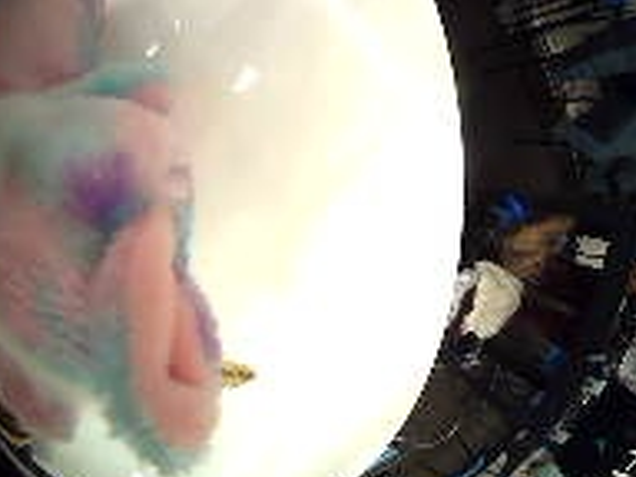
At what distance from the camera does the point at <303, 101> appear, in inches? Somewhere near 3.9 in.
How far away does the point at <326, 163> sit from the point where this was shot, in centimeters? Close to 11.2 cm.
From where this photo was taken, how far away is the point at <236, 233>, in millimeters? It's 111 mm away.
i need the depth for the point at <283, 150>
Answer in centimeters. Somewhere near 10.5 cm.
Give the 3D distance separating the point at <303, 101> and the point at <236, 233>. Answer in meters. roughly 0.066 m
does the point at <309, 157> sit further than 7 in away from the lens No.
